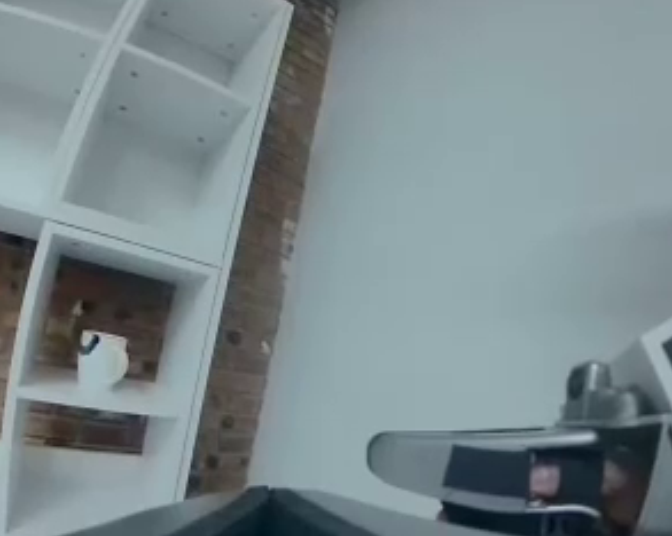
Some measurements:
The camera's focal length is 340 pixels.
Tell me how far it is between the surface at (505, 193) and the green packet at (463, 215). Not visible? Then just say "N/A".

N/A

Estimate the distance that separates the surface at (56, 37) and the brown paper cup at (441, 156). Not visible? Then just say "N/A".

N/A

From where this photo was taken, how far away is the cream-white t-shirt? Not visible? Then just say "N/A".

N/A

